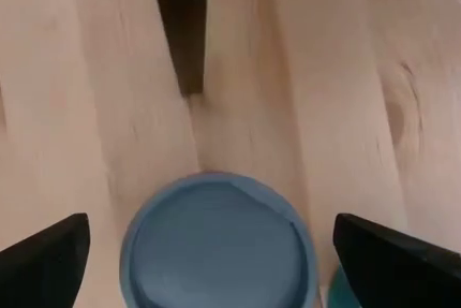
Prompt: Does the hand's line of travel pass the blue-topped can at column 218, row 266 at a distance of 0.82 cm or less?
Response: no

